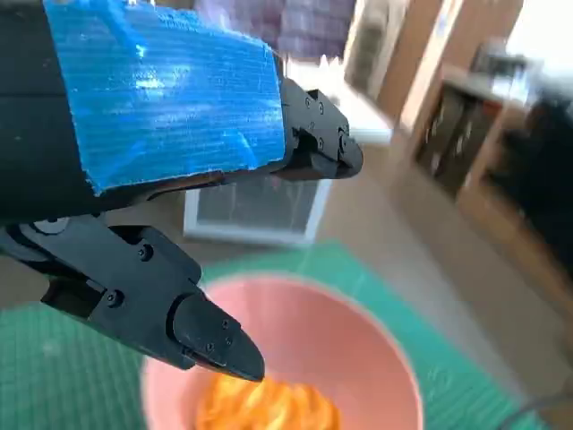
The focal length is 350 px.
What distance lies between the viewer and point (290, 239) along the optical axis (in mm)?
1594

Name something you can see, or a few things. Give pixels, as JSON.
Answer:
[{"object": "bowl", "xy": [345, 336]}, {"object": "bread", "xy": [269, 408]}]

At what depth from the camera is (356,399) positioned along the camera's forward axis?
0.290 meters

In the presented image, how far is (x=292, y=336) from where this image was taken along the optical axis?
1.087 ft

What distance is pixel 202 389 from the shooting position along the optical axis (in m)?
0.268

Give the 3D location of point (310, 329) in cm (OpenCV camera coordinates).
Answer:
(2.3, 10.5, 32.9)

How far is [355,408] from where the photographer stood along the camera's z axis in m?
0.286

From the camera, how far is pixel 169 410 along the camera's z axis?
226 millimetres

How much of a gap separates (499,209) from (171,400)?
7.596ft

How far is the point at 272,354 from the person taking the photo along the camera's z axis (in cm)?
32.8

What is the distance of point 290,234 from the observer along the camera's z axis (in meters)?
1.589

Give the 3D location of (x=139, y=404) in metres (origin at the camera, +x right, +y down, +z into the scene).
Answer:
(-0.127, 0.162, 0.302)
